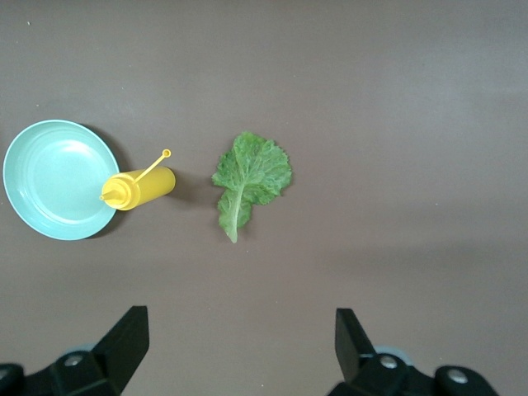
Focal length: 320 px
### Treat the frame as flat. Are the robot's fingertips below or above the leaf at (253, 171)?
below

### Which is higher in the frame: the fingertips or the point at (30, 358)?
the fingertips

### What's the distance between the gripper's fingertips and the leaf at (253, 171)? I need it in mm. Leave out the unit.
362

